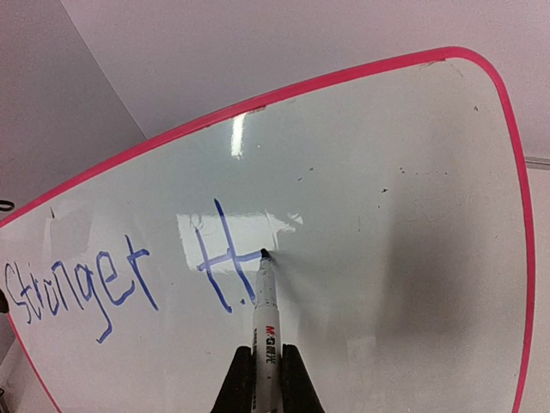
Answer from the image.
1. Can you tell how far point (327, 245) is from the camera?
Looks like 13 centimetres.
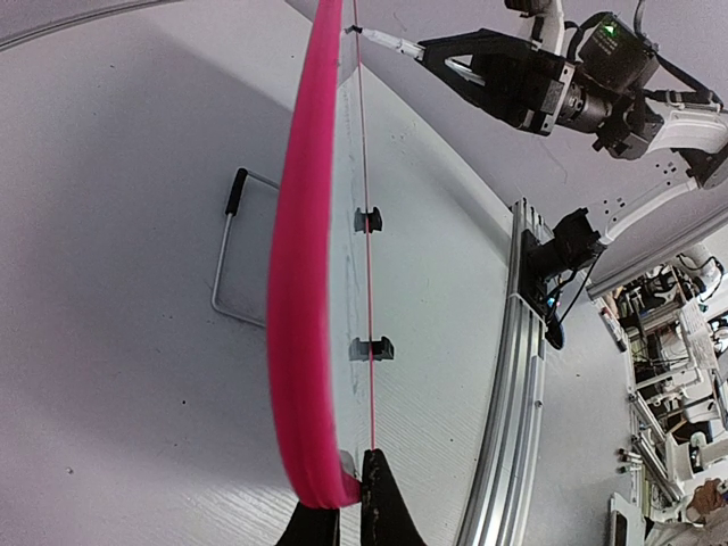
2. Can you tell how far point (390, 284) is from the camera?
Looks like 43 centimetres.
